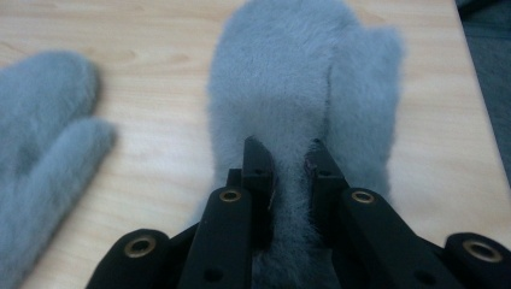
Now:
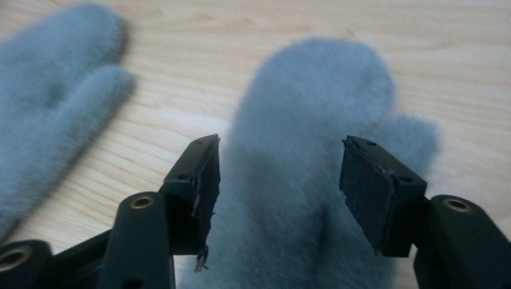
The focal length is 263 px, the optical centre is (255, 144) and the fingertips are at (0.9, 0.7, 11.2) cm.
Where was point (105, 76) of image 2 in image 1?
[82, 129]
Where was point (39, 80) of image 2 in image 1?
[5, 141]
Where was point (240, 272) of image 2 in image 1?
out of view
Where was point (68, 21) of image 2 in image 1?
[31, 70]
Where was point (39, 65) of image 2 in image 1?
[3, 125]
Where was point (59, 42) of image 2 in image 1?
[24, 96]
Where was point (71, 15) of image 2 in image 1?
[35, 63]
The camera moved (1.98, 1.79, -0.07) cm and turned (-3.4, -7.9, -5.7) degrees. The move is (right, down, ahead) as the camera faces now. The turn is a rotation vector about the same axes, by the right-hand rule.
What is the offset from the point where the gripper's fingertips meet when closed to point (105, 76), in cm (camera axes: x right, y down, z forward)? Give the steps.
In image 1: (82, 129)
Lens distortion: small
Without the rotation = (82, 129) rotated by (3.4, 7.9, 5.7) degrees = (132, 101)
Disparity in x = 132 - 105 = 27 px
Pixels from centre = 132 - 255 = -123 px
Depth = (focal length * move right - pixels from centre * move ahead) / disparity = (263 * 1.98 - (-123) * (-0.07)) / 27 = (520.74 - 8.61) / 27 = 512.13 / 27 = 19.0 cm
Right of the camera = (x - centre x) * depth / focal length = (105 - 255) * 19.0 / 263 = -10.8 cm
Down from the camera = (y - centre y) * depth / focal length = (76 - 144) * 19.0 / 263 = -4.9 cm
From the fingertips = (right, down, depth) - fingertips = (-10.8, -4.9, 19.0) - (0.9, 0.7, 11.2) = (-11.7, -5.6, 7.8) cm
Would closing now pinch that exact spot? no
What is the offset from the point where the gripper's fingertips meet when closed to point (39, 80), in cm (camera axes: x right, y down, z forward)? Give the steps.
In image 1: (5, 141)
Lens distortion: small
Without the rotation = (5, 141) rotated by (3.4, 7.9, 5.7) degrees = (67, 106)
Disparity in x = 67 - 39 = 28 px
Pixels from centre = 67 - 255 = -188 px
Depth = (focal length * move right - pixels from centre * move ahead) / disparity = (263 * 1.98 - (-188) * (-0.07)) / 28 = (520.74 - 13.16) / 28 = 507.58 / 28 = 18.1 cm
Right of the camera ~ -15.0 cm
Down from the camera ~ -4.5 cm
From the fingertips = (right, down, depth) - fingertips = (-15.0, -4.5, 18.1) - (0.9, 0.7, 11.2) = (-15.9, -5.2, 6.9) cm
Would closing now pinch that exact spot? no
